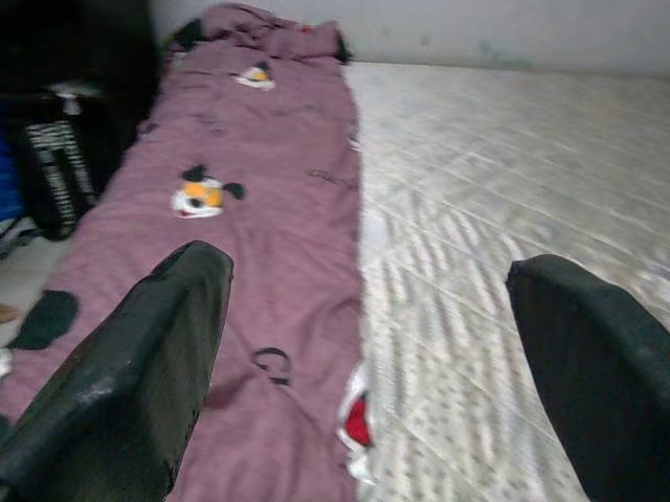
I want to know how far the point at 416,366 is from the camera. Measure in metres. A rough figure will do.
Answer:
0.50 metres.
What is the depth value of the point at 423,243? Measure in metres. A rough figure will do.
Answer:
0.66 metres.
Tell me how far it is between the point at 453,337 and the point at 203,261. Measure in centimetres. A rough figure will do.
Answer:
49 centimetres.
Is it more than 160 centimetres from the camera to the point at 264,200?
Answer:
No.
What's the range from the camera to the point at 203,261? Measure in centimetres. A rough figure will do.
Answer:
9 centimetres.
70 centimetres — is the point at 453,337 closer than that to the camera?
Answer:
Yes.
